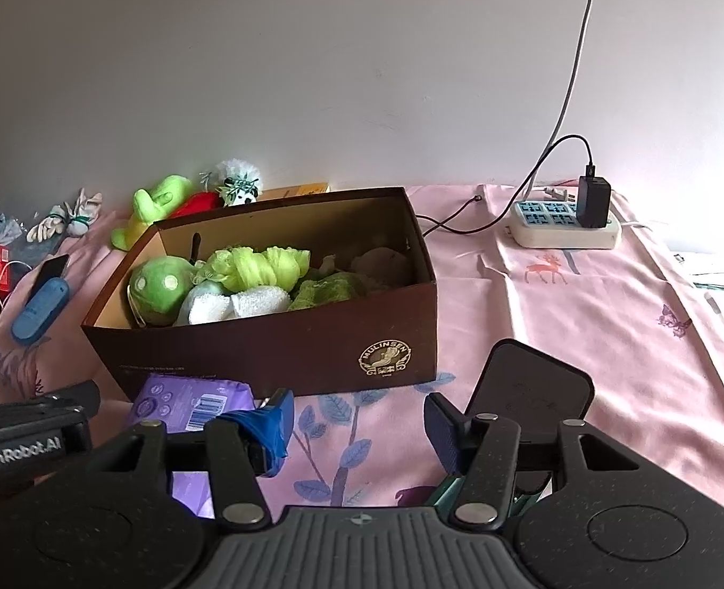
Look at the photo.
(1) Compute the depth of the blue case @ 38,308 in camera coordinates. (Unit: cm)
Solution: About 50.8 centimetres
(2) The round green plush @ 160,284 and the dark brown cardboard box @ 277,348: which is further from the camera?
Solution: The round green plush
(3) Is it the case that point 229,334 lies farther from the camera than the white towel @ 257,303?
Solution: Nope
(4) Give me the depth of the purple wipes pack @ 186,398. (Unit: cm)
Solution: About 28.8 centimetres
(5) Relative to the camera, is the white fluffy toy @ 238,180 farther off than the power strip @ 564,226?
Solution: Yep
(6) For the log: distance between the purple wipes pack @ 186,398 and the round green plush @ 160,284 (cm)?
Solution: About 14.2 centimetres
(7) How far is the blue case @ 38,308 from the white fluffy toy @ 238,180 (cm)?
Solution: About 43.6 centimetres
